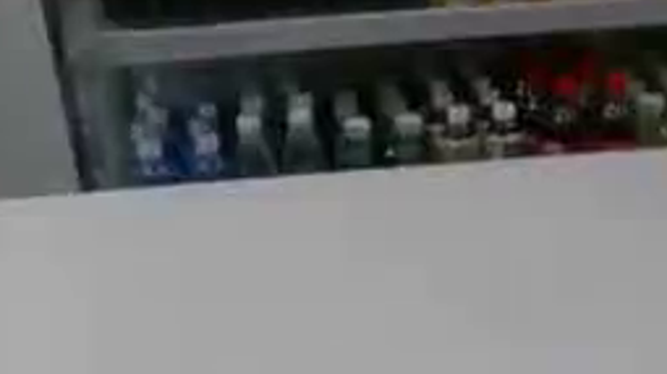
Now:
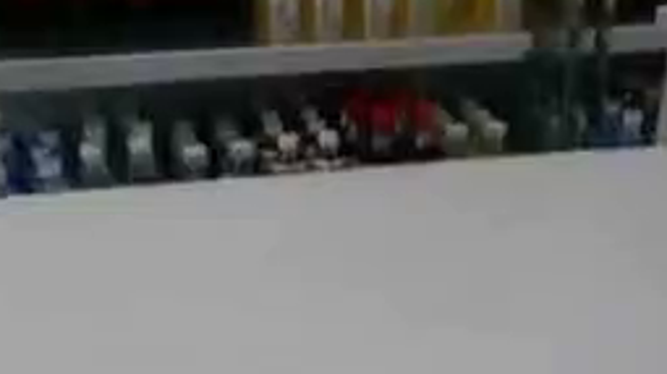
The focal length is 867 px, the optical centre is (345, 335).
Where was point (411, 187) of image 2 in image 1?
[642, 179]
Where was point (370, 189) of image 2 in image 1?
[588, 182]
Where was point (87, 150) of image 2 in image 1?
[245, 123]
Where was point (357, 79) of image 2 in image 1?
[539, 43]
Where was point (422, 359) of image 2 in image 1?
out of view
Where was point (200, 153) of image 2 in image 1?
[363, 126]
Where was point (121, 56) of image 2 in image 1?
[284, 21]
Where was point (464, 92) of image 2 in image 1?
[661, 56]
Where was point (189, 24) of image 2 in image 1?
out of view
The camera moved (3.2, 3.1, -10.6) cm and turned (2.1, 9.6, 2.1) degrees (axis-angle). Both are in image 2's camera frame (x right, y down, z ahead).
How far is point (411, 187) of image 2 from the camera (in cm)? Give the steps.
Same point in image 1: (642, 179)
Lens distortion: small
Without the rotation = (642, 179) rotated by (-2.1, -9.6, -2.1) degrees = (481, 210)
Parallax in x = 481 - 411 = 70 px
Pixels from centre = 481 - 345 = 136 px
Depth = (focal length × move right - pixels from centre × move ahead) / parallax = (867 × 3.2 - 136 × (-10.6)) / 70 = (2774.4 - (-1441.6)) / 70 = 4216 / 70 = 60.2 cm
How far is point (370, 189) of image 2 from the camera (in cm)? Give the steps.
Same point in image 1: (588, 182)
Lens distortion: small
Without the rotation = (588, 182) rotated by (-2.1, -9.6, -2.1) degrees = (431, 213)
Parallax in x = 431 - 370 = 61 px
Pixels from centre = 431 - 345 = 86 px
Depth = (focal length × move right - pixels from centre × move ahead) / parallax = (867 × 3.2 - 86 × (-10.6)) / 61 = (2774.4 - (-911.6)) / 61 = 3686 / 61 = 60.4 cm
